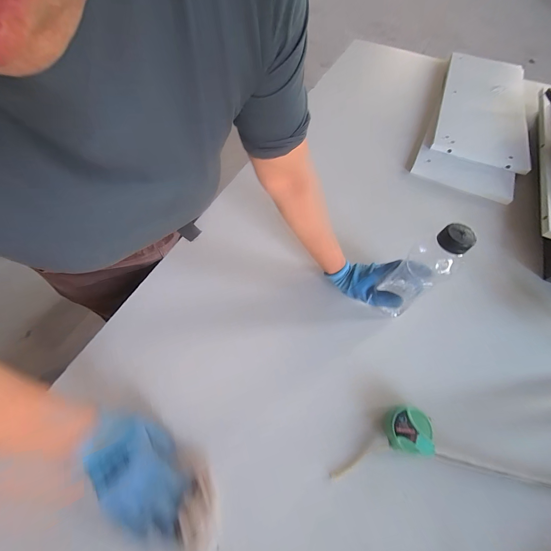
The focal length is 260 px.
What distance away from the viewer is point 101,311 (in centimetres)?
66.0

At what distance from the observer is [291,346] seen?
1.781 feet

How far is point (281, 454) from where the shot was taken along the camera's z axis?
0.442 meters

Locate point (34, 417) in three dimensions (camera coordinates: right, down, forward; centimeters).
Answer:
(-30.7, 18.2, 32.6)

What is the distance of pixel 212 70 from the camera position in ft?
0.644

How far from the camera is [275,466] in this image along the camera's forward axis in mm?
430

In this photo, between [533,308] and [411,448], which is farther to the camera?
[533,308]

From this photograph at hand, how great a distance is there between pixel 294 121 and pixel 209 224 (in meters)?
0.350

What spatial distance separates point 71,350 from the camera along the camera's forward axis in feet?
4.414

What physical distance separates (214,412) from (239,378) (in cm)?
7.5

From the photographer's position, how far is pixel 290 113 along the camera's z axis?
28.9 centimetres

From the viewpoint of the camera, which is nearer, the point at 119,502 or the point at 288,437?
the point at 119,502

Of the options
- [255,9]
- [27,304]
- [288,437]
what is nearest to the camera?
[255,9]

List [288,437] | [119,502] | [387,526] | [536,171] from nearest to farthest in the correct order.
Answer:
[119,502] < [387,526] < [288,437] < [536,171]

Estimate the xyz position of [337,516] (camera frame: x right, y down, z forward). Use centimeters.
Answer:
(9.1, 35.5, 37.6)

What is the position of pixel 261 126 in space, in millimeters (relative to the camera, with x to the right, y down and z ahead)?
(-16, -177, 302)

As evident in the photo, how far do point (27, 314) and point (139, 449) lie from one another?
1.401m

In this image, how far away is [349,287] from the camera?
47.6 cm

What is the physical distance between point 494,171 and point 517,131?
23.2 centimetres

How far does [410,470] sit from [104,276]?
674mm

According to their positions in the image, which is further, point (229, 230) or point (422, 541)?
point (229, 230)

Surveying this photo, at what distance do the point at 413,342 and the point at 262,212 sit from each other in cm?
50.4

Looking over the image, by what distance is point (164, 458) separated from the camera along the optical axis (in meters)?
0.356
